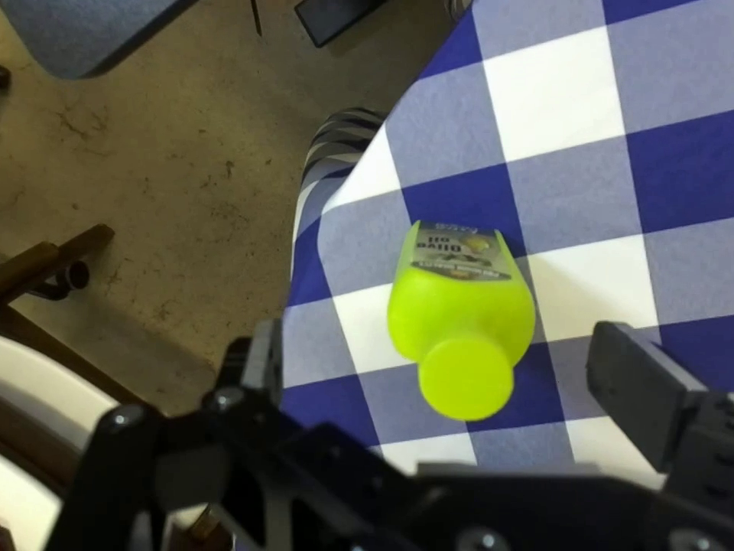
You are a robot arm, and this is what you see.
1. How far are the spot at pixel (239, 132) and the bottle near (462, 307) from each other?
roughly 95.9 cm
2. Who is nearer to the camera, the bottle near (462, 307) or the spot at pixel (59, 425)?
the bottle near (462, 307)
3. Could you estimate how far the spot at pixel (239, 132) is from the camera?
roughly 102.5 cm
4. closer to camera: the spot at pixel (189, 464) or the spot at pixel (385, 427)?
the spot at pixel (189, 464)
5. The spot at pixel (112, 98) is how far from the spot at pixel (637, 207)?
roughly 104.7 cm
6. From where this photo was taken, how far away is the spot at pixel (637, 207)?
roughly 22.6 cm
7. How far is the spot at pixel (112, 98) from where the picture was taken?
roughly 103.5 cm
